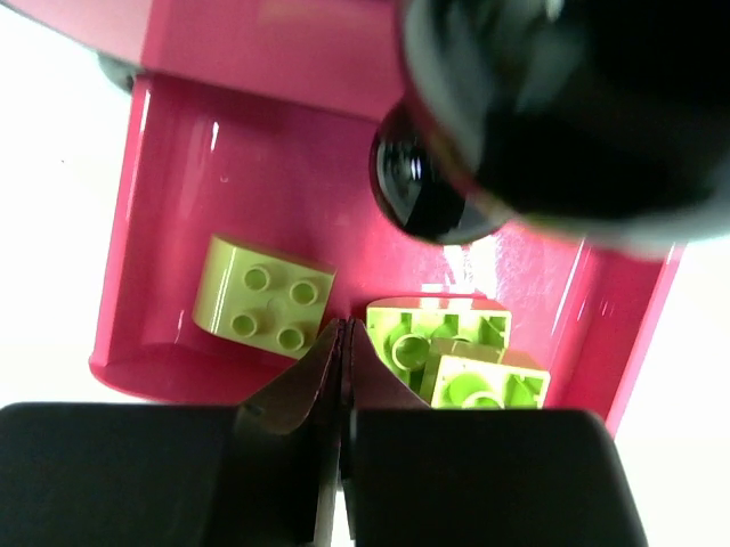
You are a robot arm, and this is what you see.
**Based on this photo, what's the distance between point column 57, row 291 and point column 654, row 422, in cm? Use a full sentence.**
Point column 654, row 422 lies at a distance from point column 57, row 291 of about 25.0 cm.

**does point column 467, row 323 sit closer to the lens than point column 689, row 377 does
Write 1 for yes and 0 for no.**
1

**Say the depth of point column 686, row 347. Use cm. Use a full sentence.**
The z-distance from the camera to point column 686, row 347 is 18.4 cm.

**Which object lies further away from the lens, point column 626, row 294 or point column 57, row 291? Use a full sentence.**
Comparing how far point column 626, row 294 and point column 57, row 291 are from the camera, the farther is point column 57, row 291.

**Depth to point column 276, row 398, please. Use cm. Use a full sentence.**
From the viewpoint of this photo, point column 276, row 398 is 8.2 cm away.

**Check whether the distance from the camera to point column 654, row 422 is below 8 cm. Write 1 for yes and 0 for no.**
0

